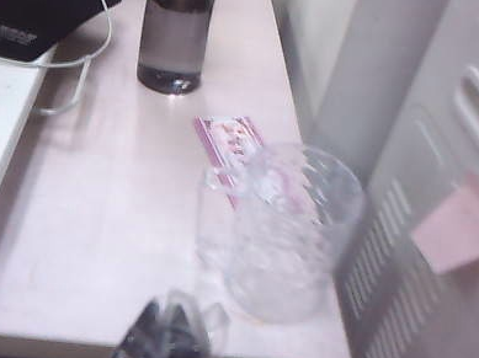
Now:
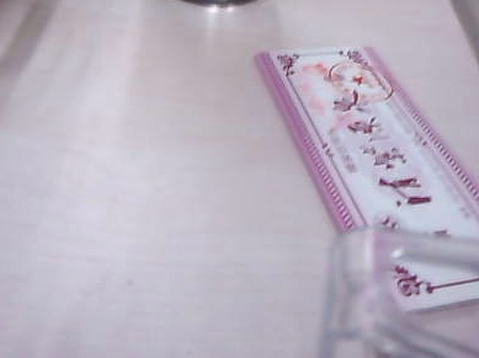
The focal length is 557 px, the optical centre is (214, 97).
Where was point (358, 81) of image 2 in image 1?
[240, 132]
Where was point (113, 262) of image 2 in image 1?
[139, 199]
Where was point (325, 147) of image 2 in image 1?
[222, 160]
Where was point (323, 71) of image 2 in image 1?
[224, 127]
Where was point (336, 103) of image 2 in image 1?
[229, 142]
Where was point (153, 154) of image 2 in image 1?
[150, 162]
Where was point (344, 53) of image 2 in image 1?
[234, 119]
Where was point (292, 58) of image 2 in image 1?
[210, 121]
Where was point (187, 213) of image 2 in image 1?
[166, 184]
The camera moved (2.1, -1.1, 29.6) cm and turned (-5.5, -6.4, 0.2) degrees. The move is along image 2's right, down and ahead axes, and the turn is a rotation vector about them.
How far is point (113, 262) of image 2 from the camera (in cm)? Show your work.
Match in image 1: (139, 199)
Lens distortion: small
Corrected for the turn = (139, 199) rotated by (5.5, 6.4, -0.2) degrees = (203, 144)
Shift in y = 144 − 262 = -118 px
Pixels from centre = 144 − 97 = 47 px
Depth = (focal length × move down − pixels from centre × move ahead) / shift = (557 × (-1.1) − 47 × 29.6) / (-118) = (-612.7 − 1391.2) / (-118) = -2003.9 / (-118) = 17.0 cm
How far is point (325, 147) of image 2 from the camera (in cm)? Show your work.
Match in image 1: (222, 160)
Lens distortion: small
Corrected for the turn = (222, 160) rotated by (5.5, 6.4, -0.2) degrees = (285, 106)
Shift in y = 106 − 147 = -41 px
Pixels from centre = 106 − 97 = 9 px
Depth = (focal length × move down − pixels from centre × move ahead) / shift = (557 × (-1.1) − 9 × 29.6) / (-41) = (-612.7 − 266.4) / (-41) = -879.1 / (-41) = 21.4 cm
